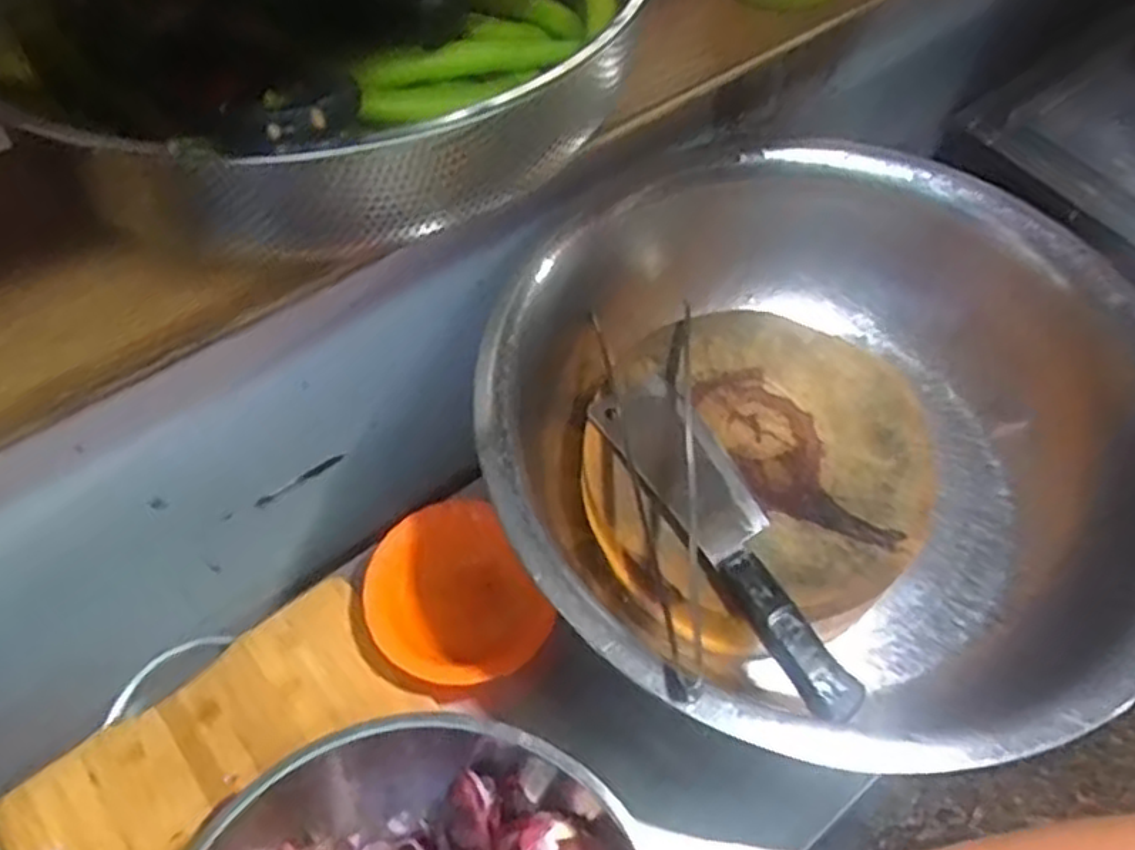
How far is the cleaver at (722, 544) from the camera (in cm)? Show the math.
Edges: (622, 392), (861, 703)
Actual size ≈ 30.5 cm
Apparent size = √((861 - 622)² + (703 - 392)²) = 392 px
Focal length ≈ 880 px
Distance = focal length · actual size / apparent size = 880 · 30.5 / 392 = 68.5 cm
